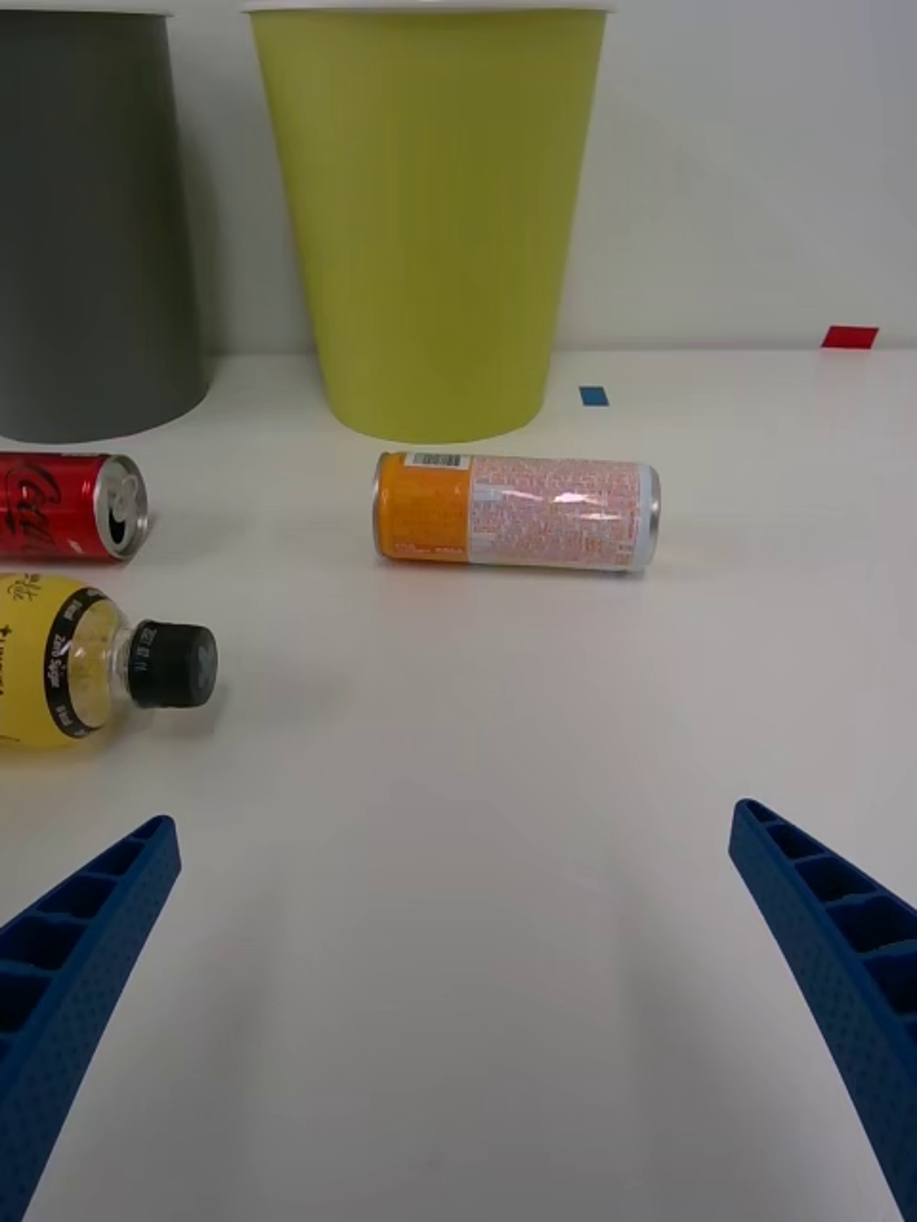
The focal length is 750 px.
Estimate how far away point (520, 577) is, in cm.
37.2
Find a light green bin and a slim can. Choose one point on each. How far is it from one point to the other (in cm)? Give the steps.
Light green bin: at (430, 212), depth ≈ 39.9 cm
Slim can: at (518, 512), depth ≈ 34.7 cm
Offset across the image ≈ 17.4 cm
Depth offset = 39.9 - 34.7 = 5.2 cm
Straight-line distance = √(offset across the image² + depth offset²) = √(17.4² + 5.2²) = 18.2 cm
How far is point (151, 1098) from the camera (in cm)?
19.1
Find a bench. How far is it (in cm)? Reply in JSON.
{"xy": [575, 802], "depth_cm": 26.4}
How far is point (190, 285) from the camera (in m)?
0.509
